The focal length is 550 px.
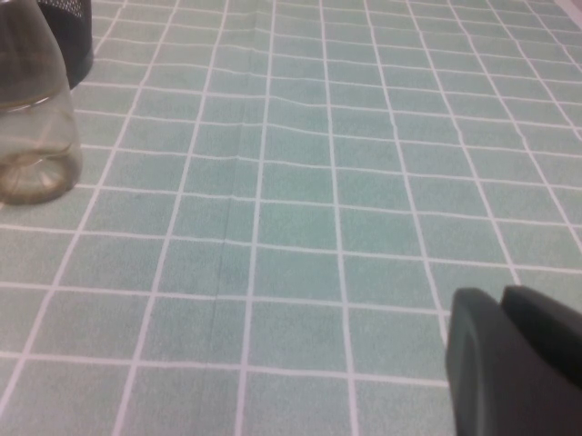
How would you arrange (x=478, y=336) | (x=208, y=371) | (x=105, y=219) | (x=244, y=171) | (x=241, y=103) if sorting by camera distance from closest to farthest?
(x=478, y=336), (x=208, y=371), (x=105, y=219), (x=244, y=171), (x=241, y=103)

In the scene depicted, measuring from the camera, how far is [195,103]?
42.1 centimetres

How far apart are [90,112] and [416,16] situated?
37.0 centimetres

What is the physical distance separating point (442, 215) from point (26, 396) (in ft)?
0.82

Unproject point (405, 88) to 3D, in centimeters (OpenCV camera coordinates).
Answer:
(9.9, -12.0, 47.1)

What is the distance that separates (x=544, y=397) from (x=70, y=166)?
304mm

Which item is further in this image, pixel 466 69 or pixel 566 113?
pixel 466 69

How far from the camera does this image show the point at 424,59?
51.6cm

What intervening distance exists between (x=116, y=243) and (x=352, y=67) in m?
0.28

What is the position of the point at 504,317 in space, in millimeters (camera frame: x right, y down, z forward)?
(39, 16, 100)

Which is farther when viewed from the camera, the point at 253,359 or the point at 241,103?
the point at 241,103

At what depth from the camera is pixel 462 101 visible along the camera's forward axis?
0.46m

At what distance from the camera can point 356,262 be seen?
1.018 feet

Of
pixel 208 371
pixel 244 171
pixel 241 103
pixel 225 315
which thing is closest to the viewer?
pixel 208 371

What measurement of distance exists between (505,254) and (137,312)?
210 millimetres

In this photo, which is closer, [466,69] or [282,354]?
[282,354]

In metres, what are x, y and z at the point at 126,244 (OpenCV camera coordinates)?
(-0.089, 0.008, 0.305)

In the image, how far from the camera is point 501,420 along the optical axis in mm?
69

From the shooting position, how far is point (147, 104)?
41.4cm

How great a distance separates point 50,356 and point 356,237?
6.86 inches

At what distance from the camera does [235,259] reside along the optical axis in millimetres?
304

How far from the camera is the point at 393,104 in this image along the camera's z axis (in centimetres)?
44.8

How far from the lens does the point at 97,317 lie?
10.53 inches
